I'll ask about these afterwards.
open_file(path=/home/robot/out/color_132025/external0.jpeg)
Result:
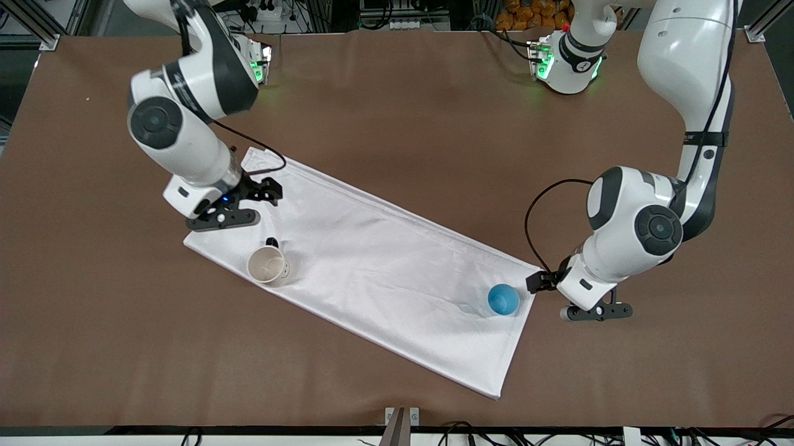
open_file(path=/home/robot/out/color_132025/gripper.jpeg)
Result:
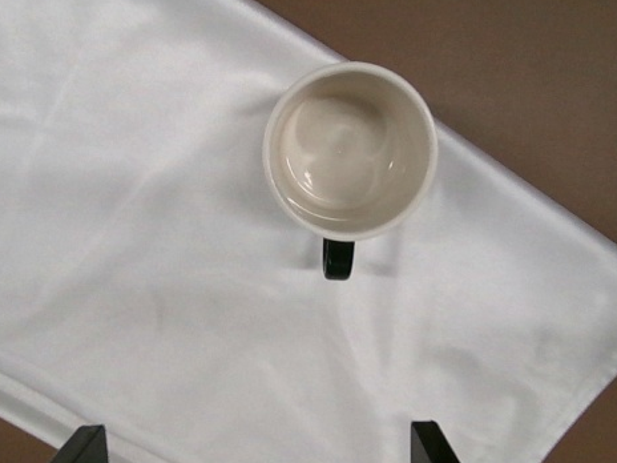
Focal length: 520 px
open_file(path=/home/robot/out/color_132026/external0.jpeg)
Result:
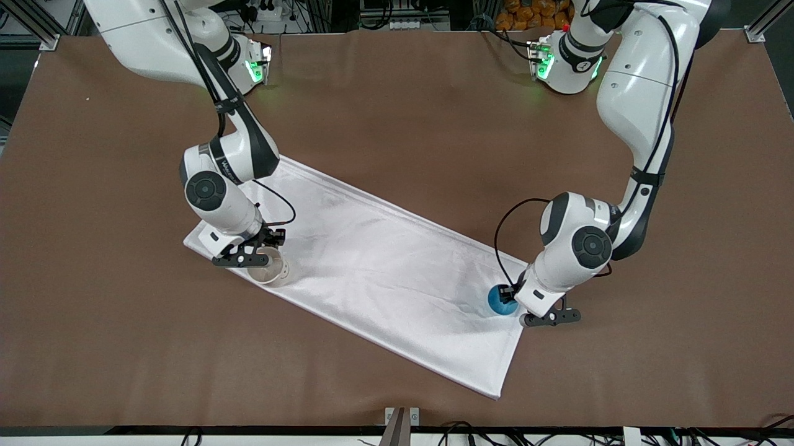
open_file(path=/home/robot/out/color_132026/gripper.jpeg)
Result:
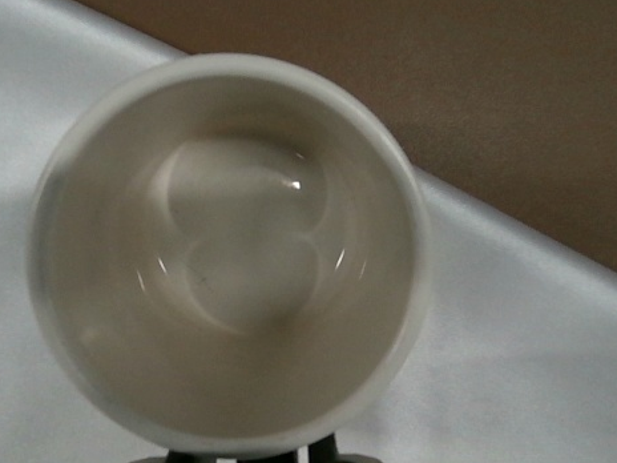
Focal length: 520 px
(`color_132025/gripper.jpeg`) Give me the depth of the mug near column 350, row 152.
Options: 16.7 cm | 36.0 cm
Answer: 36.0 cm
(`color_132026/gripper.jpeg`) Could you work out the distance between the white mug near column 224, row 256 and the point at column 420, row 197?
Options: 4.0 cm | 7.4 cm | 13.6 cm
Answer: 7.4 cm
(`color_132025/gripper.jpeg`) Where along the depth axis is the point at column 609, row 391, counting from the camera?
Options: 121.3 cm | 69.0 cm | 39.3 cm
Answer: 39.3 cm
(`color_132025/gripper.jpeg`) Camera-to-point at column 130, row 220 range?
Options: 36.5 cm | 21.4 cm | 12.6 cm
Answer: 36.5 cm
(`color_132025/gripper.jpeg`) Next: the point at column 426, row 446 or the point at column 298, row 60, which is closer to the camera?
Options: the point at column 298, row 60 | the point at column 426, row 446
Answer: the point at column 426, row 446
